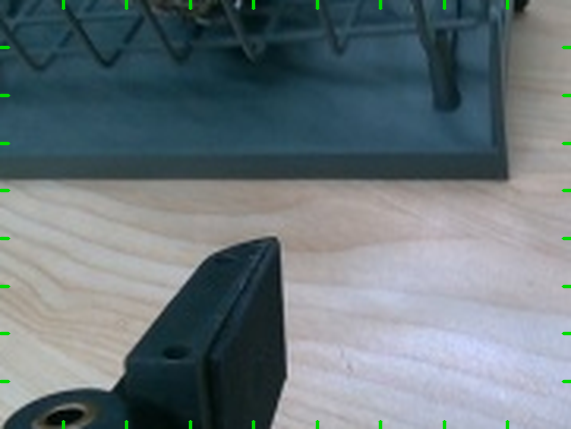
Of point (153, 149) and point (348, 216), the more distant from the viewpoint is point (153, 149).
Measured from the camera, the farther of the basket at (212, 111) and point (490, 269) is the basket at (212, 111).
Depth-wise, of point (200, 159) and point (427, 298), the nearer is point (427, 298).
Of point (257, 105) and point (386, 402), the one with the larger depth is point (257, 105).
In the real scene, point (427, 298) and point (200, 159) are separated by 4 inches, point to point.
